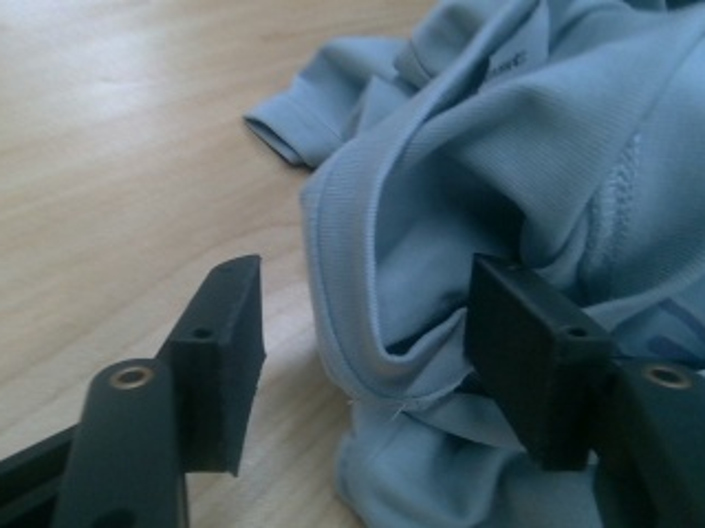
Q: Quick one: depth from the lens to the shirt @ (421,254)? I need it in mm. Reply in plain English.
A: From the look of it, the shirt @ (421,254) is 106 mm from the camera.
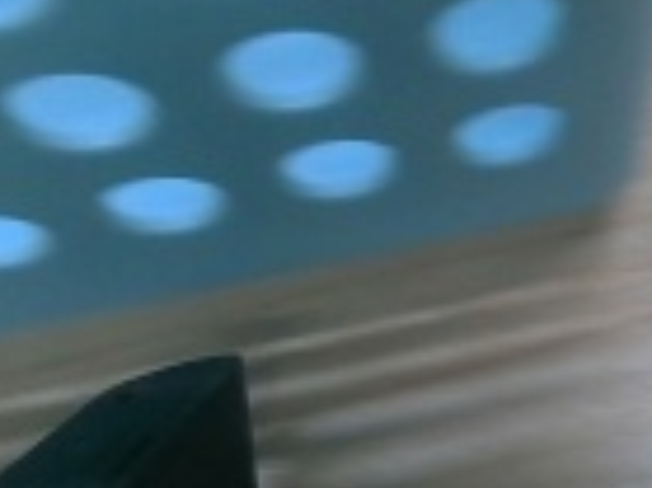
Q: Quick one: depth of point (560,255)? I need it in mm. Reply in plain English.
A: From the look of it, point (560,255) is 114 mm from the camera.
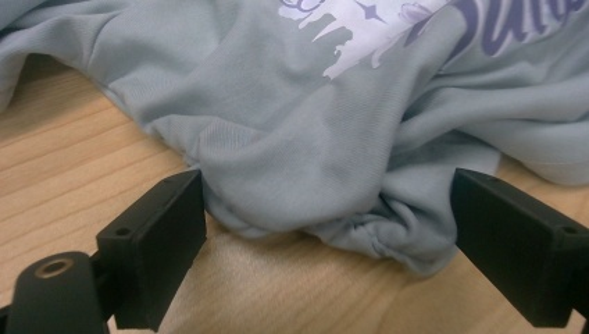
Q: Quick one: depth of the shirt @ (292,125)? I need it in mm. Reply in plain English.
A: From the look of it, the shirt @ (292,125) is 90 mm from the camera.
